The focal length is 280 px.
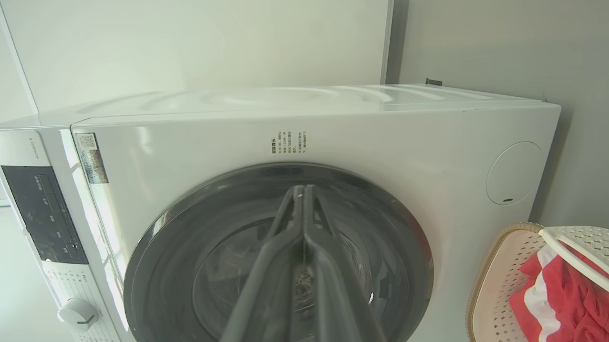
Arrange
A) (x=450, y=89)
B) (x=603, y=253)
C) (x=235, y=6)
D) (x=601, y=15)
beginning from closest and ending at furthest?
(x=603, y=253)
(x=601, y=15)
(x=450, y=89)
(x=235, y=6)

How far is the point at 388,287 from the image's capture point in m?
0.449

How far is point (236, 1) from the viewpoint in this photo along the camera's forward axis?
848mm

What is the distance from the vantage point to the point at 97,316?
1.529 feet

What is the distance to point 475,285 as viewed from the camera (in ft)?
1.386

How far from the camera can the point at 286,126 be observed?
1.230 feet

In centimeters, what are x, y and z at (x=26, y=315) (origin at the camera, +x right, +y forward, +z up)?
(-111.8, 107.1, -58.0)

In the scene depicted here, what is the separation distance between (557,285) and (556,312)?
44 millimetres

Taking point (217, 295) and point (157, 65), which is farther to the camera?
point (157, 65)

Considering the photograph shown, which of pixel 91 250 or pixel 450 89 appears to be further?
pixel 450 89

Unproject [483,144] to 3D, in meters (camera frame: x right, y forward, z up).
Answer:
(0.268, 0.404, 0.041)

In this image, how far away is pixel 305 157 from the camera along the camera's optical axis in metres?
0.387

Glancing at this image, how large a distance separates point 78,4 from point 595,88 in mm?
1194

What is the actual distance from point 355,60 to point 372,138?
64.3 cm

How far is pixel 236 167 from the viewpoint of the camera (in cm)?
38.2

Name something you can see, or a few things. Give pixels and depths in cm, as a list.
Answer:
- basket [496, 300]: 43.1 cm

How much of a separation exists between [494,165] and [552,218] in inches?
6.42

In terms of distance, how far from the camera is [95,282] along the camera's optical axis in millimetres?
441
